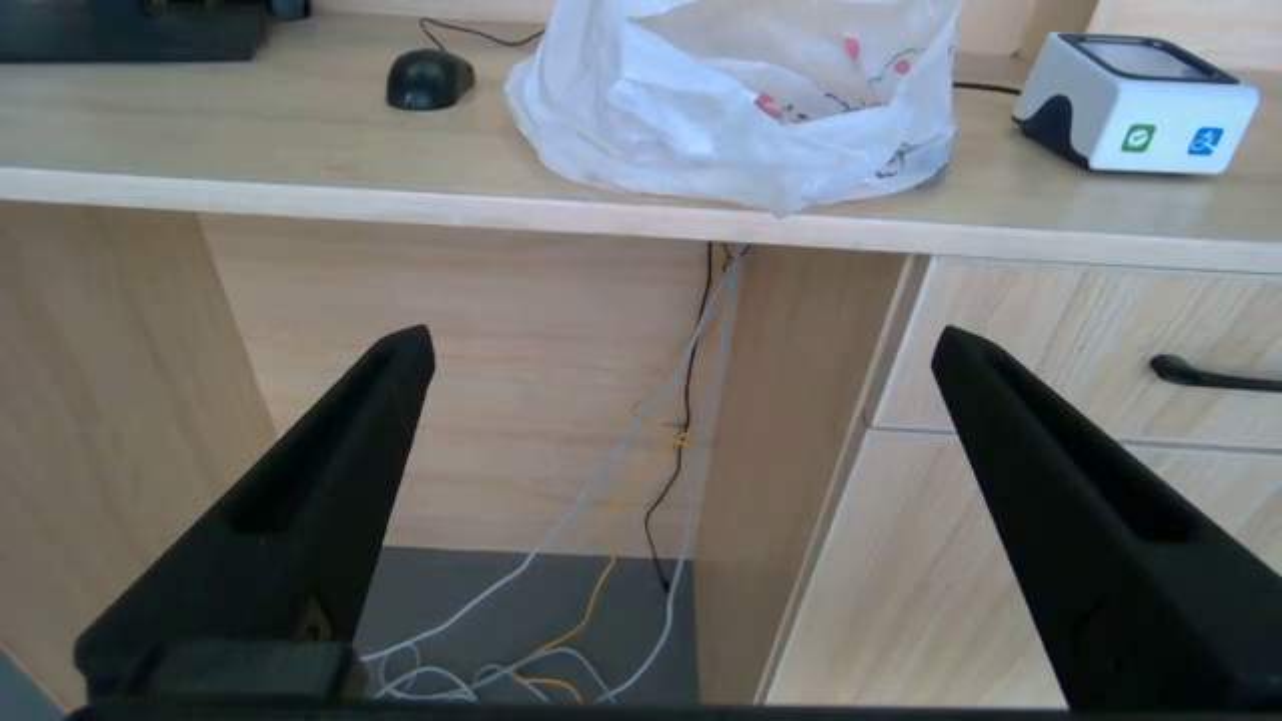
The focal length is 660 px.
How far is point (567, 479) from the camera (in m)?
1.179
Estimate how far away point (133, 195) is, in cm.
35.3
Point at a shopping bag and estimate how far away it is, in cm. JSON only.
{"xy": [742, 91], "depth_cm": 26.6}
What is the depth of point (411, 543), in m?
1.316
